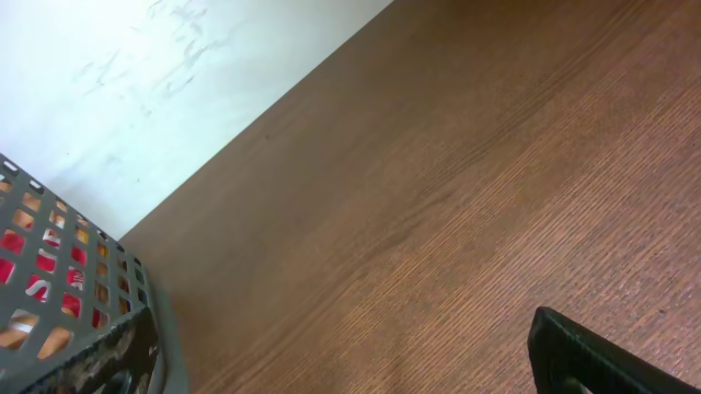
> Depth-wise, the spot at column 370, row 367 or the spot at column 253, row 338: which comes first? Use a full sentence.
Measured from the camera, the closer of the spot at column 370, row 367 and the spot at column 253, row 338 is the spot at column 370, row 367.
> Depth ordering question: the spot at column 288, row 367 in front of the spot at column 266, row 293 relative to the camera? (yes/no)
Yes.
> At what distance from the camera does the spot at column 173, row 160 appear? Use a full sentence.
The spot at column 173, row 160 appears at a camera distance of 58.2 centimeters.
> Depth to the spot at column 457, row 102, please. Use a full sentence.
Relative to the camera, the spot at column 457, row 102 sits at a depth of 37.0 centimeters.
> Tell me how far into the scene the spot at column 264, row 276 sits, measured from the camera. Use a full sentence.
The spot at column 264, row 276 lies at roughly 35.0 centimeters from the camera.
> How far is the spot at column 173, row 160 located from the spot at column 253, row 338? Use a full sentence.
Between the spot at column 173, row 160 and the spot at column 253, row 338, the distance is 38.9 centimeters.
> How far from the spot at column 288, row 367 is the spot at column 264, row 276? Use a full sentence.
The direct distance between the spot at column 264, row 276 and the spot at column 288, row 367 works out to 10.1 centimeters.
